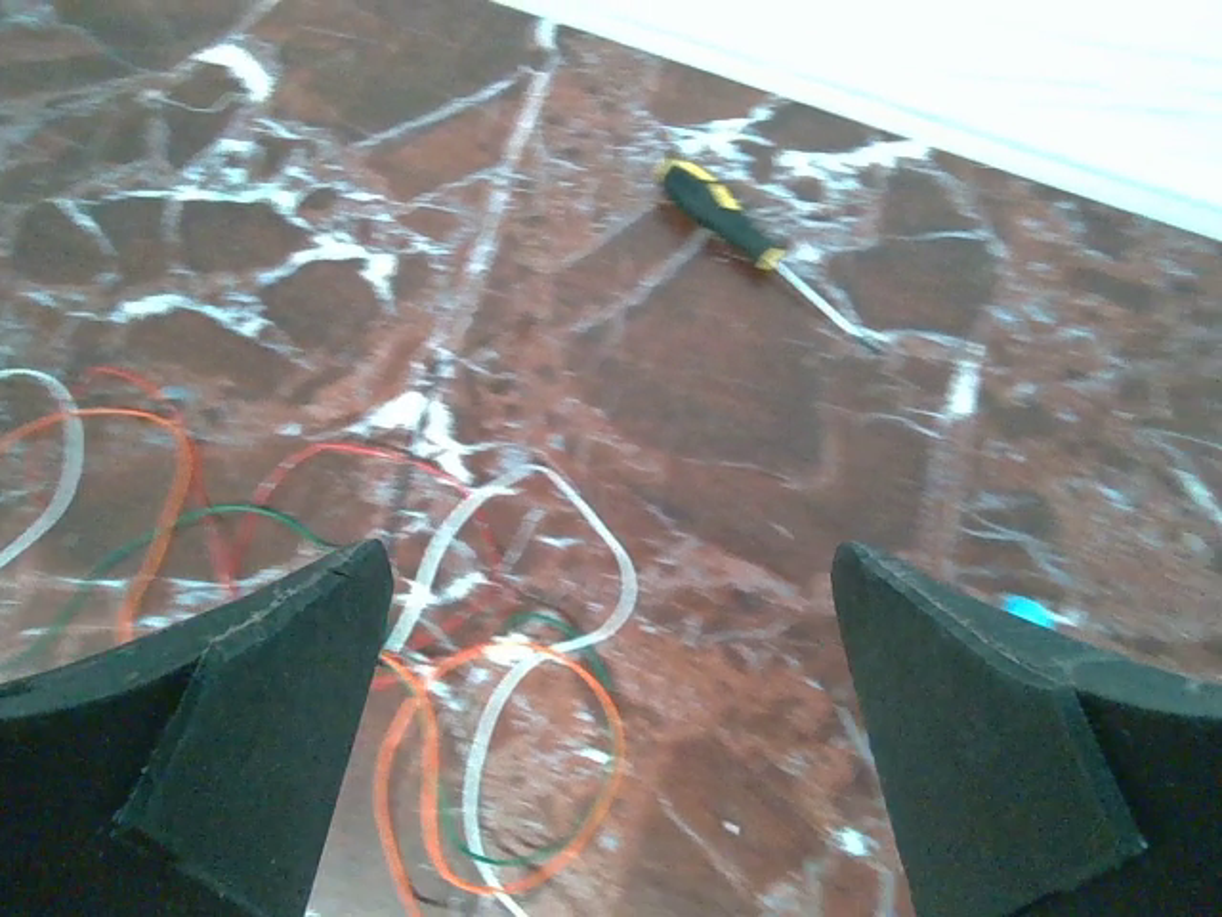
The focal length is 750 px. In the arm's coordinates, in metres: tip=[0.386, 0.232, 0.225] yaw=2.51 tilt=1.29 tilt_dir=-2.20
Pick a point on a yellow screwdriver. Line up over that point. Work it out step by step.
Yellow screwdriver: at (690, 186)
Going straight down, the gripper lands at: (609, 689)
Gap right in the image: about 0.045 m
Gap up in the image: about 0.264 m
Image right, in the arm's axes = (cos(yaw), sin(yaw)) = (cos(2.51), sin(2.51)) = (-0.807, 0.590)
Image up, in the arm's axes = (-sin(yaw), cos(yaw)) = (-0.590, -0.807)
Move = gap right * image right + gap up * image up = 0.045 * (-0.807, 0.590) + 0.264 * (-0.590, -0.807) = (-0.192, -0.186) m
New position = tip + move = (0.386, 0.232) + (-0.192, -0.186) = (0.194, 0.046) m
Length of the move = sqrt((-0.192)^2 + (-0.186)^2) = 0.267 m
Already lined up (within 0.02 m)? 0.267 >= 0.02, so no
